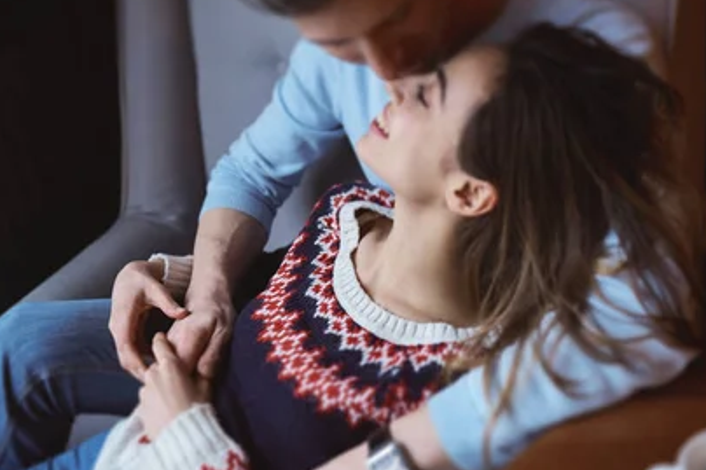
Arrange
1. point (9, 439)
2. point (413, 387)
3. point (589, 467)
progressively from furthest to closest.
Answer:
point (9, 439) → point (413, 387) → point (589, 467)

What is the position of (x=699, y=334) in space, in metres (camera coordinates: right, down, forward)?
(0.30, 0.09, 0.82)

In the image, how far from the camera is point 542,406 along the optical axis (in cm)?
77

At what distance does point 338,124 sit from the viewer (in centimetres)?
110

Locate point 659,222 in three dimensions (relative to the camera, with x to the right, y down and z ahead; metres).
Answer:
(0.26, -0.01, 0.80)

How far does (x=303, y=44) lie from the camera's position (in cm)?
105

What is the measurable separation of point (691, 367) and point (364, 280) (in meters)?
0.32

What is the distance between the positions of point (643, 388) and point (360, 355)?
0.26 metres

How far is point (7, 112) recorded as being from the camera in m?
1.33

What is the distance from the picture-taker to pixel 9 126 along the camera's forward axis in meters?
1.33

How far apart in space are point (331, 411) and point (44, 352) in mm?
367

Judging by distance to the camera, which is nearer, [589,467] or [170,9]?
[589,467]

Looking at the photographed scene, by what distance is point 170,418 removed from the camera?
91cm

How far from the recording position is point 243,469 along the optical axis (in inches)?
33.6

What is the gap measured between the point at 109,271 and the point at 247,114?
287 mm

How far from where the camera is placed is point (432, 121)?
2.68ft

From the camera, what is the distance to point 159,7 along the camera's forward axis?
1.34 metres

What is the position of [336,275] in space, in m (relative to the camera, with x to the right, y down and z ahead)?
(-0.02, 0.04, 0.97)

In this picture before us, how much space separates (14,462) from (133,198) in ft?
1.38

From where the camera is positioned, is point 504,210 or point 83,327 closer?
point 504,210

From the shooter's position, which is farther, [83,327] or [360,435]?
[83,327]

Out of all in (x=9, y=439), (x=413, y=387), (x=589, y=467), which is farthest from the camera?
(x=9, y=439)

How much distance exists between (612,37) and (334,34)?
0.25 m
